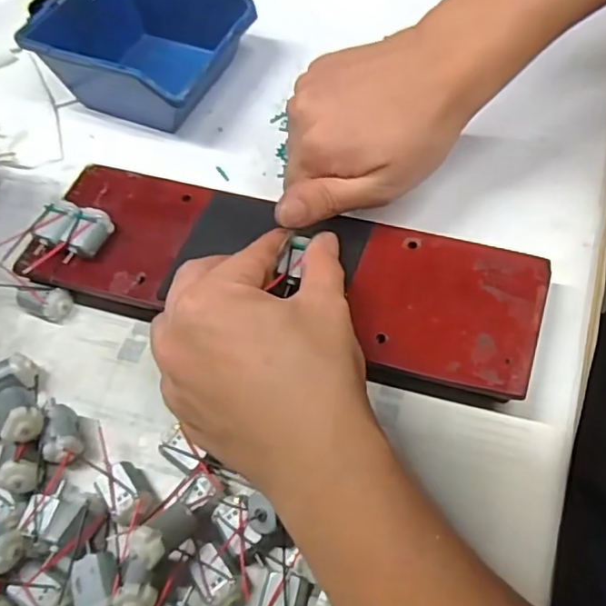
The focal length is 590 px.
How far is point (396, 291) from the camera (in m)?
0.319
